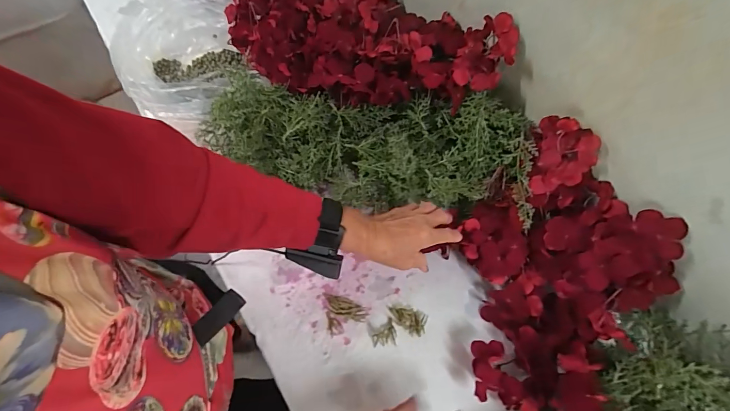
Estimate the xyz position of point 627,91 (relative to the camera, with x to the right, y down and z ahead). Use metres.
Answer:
(0.306, -0.133, 0.417)

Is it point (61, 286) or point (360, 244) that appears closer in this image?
point (61, 286)

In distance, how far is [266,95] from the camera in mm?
572

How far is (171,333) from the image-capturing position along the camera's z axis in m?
0.331

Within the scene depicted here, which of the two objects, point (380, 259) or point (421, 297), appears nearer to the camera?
point (380, 259)

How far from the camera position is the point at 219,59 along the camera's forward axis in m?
0.706

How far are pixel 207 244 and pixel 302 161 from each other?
8.35 inches

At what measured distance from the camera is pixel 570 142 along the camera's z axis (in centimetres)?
47.4

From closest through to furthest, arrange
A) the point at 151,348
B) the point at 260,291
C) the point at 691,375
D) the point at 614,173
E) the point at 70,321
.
the point at 70,321, the point at 151,348, the point at 691,375, the point at 614,173, the point at 260,291

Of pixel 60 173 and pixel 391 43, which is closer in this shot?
pixel 60 173

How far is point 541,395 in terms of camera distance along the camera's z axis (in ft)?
1.575

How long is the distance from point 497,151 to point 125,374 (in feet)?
1.632

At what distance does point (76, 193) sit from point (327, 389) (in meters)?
0.402

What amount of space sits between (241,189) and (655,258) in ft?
1.589

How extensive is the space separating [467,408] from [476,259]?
20.6 cm

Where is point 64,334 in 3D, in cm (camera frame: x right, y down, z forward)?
(-17.5, 7.5, 20.9)

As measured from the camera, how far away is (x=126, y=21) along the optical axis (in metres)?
0.729

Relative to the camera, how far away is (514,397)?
47.1 cm

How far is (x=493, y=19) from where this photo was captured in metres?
0.502

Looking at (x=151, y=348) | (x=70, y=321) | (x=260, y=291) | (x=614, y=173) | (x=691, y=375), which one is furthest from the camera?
(x=260, y=291)

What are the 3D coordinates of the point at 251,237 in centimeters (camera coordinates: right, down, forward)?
(-12.5, 3.5, 39.2)

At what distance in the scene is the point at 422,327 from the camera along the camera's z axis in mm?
534

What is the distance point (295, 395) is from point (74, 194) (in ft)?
1.266
